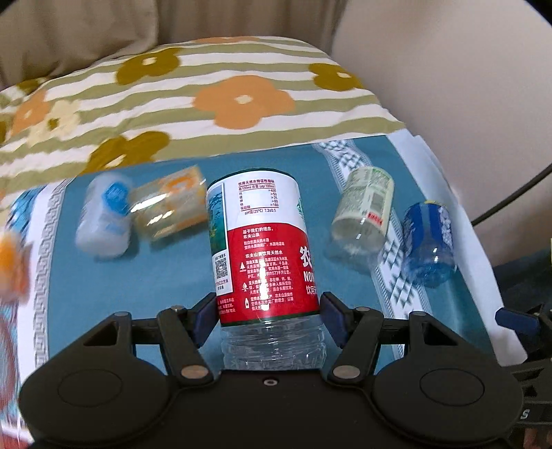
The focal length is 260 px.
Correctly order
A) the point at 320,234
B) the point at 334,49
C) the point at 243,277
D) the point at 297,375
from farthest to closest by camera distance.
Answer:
the point at 334,49 > the point at 320,234 > the point at 243,277 > the point at 297,375

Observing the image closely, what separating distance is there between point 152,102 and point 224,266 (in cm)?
74.2

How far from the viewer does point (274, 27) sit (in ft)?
3.29

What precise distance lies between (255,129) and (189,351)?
2.105 feet

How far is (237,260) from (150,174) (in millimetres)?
257

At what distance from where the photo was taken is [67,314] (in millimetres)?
215

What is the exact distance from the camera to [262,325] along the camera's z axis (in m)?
0.12

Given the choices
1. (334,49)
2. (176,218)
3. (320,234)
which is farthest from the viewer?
(334,49)

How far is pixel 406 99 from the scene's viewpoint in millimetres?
774

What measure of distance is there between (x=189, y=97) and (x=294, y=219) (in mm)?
709

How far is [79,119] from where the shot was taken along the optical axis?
0.61 m

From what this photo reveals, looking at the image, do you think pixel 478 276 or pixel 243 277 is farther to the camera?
pixel 478 276

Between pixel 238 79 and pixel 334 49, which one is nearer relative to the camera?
pixel 238 79

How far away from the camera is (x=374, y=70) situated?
2.848ft

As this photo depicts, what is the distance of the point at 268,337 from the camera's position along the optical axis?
13.1cm

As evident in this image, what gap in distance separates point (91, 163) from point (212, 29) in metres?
0.96

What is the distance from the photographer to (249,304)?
12.3 cm

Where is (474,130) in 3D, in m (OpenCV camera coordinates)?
(0.618, -0.330, 0.544)

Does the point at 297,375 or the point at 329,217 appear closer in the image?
the point at 297,375

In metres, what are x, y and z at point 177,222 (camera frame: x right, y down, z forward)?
(-0.092, -0.017, 0.243)

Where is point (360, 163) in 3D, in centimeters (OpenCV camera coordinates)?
(13.5, -11.5, 35.9)

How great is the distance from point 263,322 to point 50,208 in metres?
0.35

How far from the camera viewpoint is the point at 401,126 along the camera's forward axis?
25.53 inches
